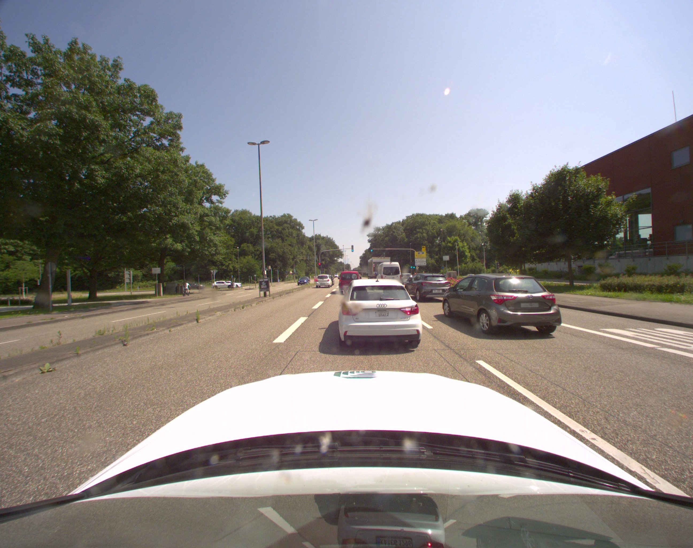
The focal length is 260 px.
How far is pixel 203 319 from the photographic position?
28.7 ft

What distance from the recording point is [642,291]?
36.0 ft

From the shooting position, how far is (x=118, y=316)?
521 inches

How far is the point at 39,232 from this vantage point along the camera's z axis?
14474 mm

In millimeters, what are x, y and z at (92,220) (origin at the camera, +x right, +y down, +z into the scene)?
(-15831, -3158, 15866)

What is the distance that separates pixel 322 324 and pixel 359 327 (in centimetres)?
312

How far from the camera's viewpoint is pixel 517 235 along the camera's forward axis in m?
21.1

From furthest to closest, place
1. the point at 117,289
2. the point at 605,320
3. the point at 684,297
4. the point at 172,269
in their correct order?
the point at 172,269 > the point at 117,289 > the point at 684,297 > the point at 605,320

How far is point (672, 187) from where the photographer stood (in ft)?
67.7

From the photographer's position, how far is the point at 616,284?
13.4 m

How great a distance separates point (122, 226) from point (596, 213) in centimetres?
3078

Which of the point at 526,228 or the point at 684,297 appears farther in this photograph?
the point at 526,228

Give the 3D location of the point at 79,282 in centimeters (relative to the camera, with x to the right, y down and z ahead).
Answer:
(-6778, 243, 6472)

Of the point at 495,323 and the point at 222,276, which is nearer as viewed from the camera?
the point at 495,323

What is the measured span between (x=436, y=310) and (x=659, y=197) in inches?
1019

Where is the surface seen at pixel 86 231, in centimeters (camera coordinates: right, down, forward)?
(-1628, -250, 1595)

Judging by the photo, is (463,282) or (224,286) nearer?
(463,282)

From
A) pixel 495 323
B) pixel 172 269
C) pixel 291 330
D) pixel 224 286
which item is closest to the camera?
pixel 495 323

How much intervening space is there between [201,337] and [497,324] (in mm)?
7215

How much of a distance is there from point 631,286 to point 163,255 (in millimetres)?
44902

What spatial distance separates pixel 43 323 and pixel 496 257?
1228 inches

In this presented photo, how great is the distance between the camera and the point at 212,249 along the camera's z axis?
33.3 m

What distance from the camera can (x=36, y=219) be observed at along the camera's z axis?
49.0 ft
